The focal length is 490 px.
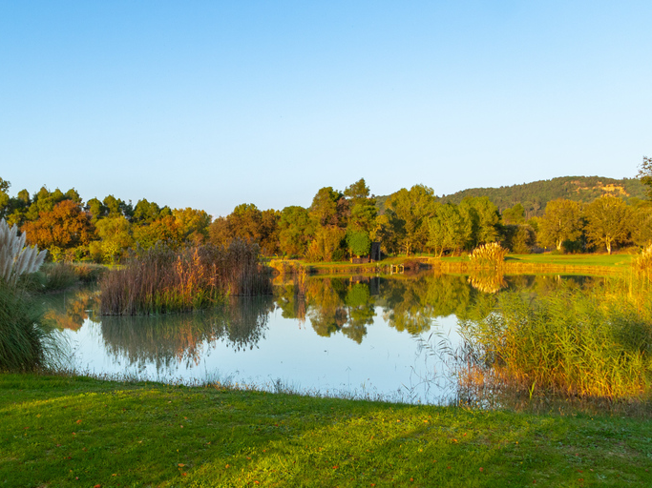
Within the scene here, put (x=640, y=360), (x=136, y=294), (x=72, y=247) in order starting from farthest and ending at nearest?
(x=72, y=247) → (x=136, y=294) → (x=640, y=360)

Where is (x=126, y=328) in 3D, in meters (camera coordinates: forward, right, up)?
(12.81, -5.31, -2.25)

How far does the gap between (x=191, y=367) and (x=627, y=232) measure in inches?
2182

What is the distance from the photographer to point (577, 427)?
4589mm

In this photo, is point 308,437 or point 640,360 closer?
point 308,437

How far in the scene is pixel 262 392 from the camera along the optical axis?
20.8 feet

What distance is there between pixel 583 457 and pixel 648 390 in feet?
10.4

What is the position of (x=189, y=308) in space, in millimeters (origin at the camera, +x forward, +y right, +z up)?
(15598, -4412, -2082)

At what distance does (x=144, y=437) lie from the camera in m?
4.04

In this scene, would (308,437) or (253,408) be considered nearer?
(308,437)

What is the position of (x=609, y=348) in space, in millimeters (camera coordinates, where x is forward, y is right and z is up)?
(6683, 3850, -1421)

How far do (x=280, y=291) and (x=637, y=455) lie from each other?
20154 mm

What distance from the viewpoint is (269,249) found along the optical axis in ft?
165

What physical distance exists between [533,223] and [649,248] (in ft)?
207

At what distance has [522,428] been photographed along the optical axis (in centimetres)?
454

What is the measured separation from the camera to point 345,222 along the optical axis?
46.0m

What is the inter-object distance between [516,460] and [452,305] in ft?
44.0

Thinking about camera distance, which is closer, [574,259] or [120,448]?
[120,448]

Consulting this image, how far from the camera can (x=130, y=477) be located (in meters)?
3.29

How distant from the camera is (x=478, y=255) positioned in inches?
1483

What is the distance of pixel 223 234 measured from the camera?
4705 centimetres

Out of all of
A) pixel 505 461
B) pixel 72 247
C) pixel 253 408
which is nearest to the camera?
pixel 505 461

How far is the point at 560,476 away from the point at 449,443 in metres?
0.88
